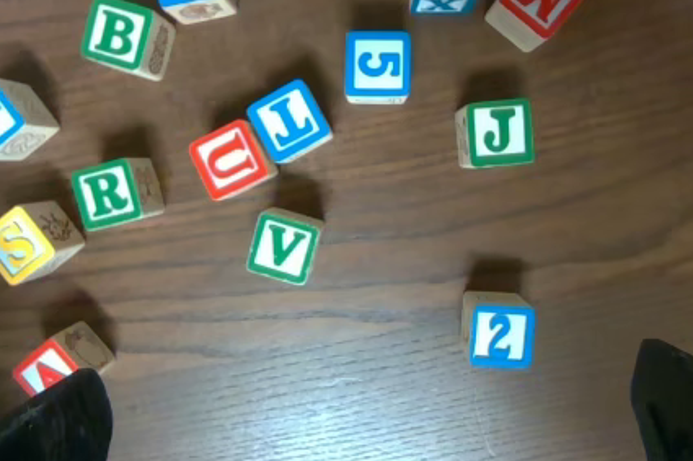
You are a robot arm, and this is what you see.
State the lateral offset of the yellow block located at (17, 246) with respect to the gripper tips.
Left by 166 mm.
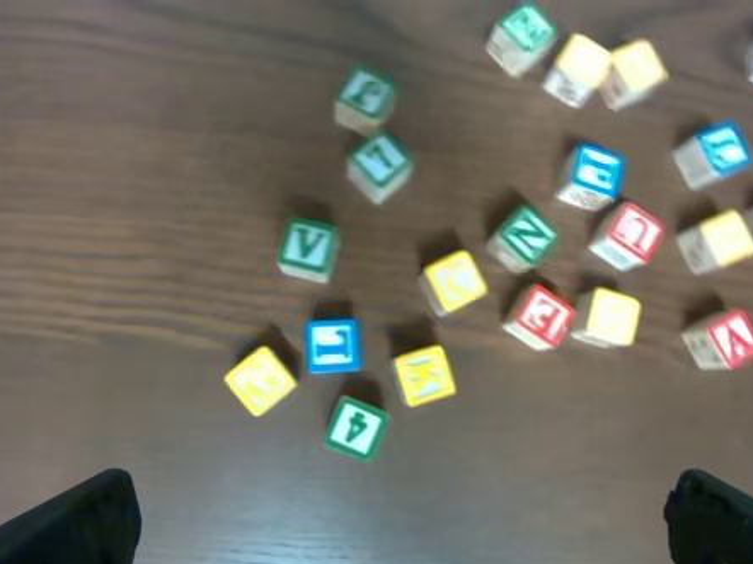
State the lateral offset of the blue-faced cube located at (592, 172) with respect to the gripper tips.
Right by 128 mm.
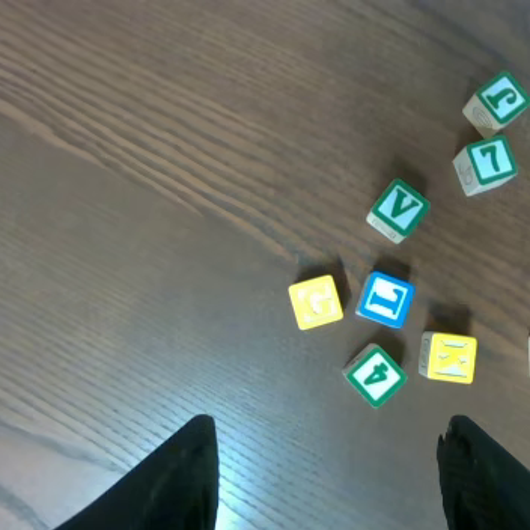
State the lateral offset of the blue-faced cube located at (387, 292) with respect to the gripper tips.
Right by 41 mm.
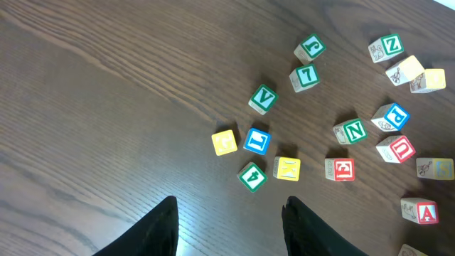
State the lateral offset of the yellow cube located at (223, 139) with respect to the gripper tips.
Left by 8 mm.
